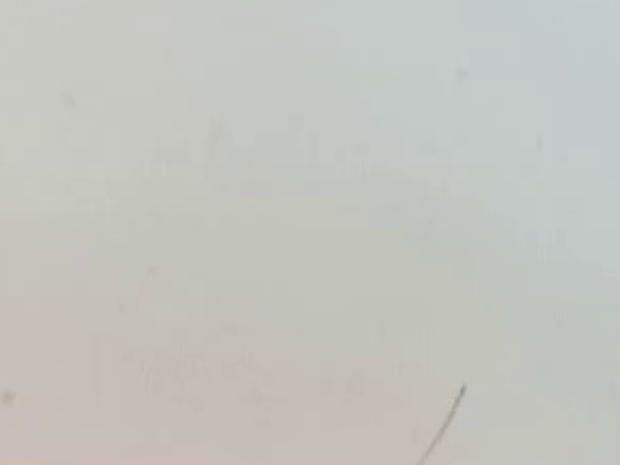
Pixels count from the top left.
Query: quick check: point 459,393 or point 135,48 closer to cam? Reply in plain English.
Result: Point 135,48 is the nearer one.
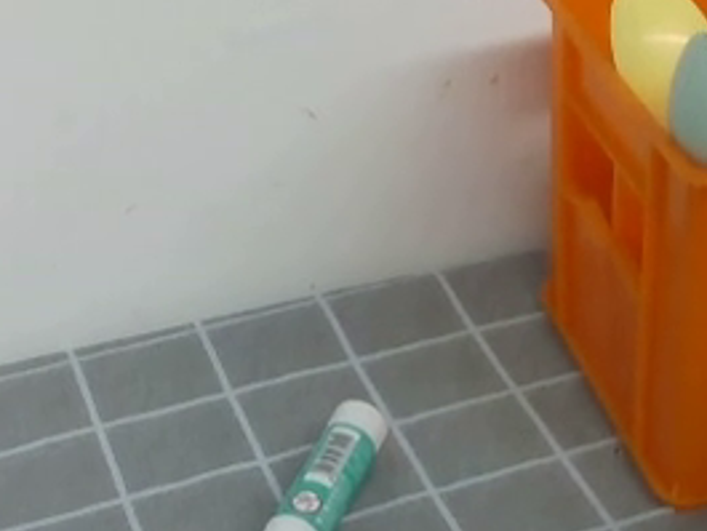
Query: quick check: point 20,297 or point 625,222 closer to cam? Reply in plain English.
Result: Point 625,222 is the nearer one.
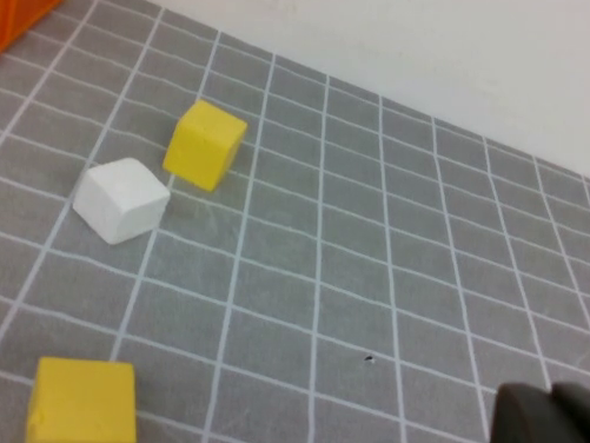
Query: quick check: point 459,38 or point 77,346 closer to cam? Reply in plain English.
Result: Point 77,346 is the nearer one.
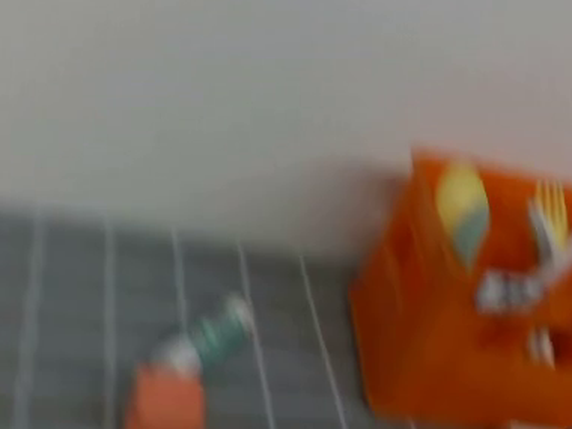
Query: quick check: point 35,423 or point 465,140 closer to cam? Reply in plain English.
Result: Point 35,423 is the nearer one.
